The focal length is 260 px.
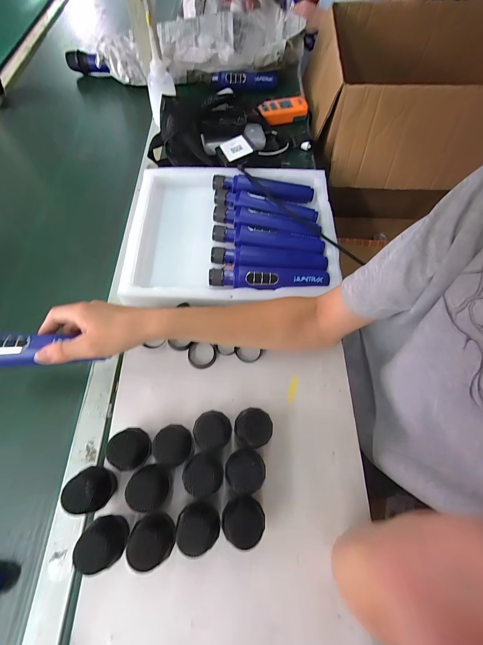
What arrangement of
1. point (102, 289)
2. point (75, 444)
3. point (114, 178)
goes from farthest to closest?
point (114, 178), point (102, 289), point (75, 444)

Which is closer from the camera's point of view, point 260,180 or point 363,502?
point 363,502

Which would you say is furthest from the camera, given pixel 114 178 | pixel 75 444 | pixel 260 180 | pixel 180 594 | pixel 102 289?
pixel 114 178

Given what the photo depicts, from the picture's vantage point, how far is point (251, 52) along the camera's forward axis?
664 mm

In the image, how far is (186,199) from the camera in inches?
20.44

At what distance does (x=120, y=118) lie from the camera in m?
0.772

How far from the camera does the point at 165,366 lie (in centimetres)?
39.9

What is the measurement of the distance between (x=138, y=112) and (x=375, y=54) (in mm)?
645

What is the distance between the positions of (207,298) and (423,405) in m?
0.323

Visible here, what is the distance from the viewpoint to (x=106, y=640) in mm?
275

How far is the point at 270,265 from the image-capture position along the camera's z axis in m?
0.421

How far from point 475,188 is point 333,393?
0.934 ft

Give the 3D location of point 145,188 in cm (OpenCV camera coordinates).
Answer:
(-18.3, -25.6, 49.8)

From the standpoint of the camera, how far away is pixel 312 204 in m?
0.492

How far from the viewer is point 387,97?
550 mm

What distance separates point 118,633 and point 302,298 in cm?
43.4

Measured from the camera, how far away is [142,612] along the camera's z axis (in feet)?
0.943

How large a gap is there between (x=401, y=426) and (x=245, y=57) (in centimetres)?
90.8

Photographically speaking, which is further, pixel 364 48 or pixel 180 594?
pixel 364 48

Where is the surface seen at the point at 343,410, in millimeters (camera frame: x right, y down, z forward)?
(149, 128, 381)

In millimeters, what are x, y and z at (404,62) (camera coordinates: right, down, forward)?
(435, -694, 698)

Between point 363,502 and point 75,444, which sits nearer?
point 363,502

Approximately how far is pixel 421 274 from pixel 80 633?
0.516 meters
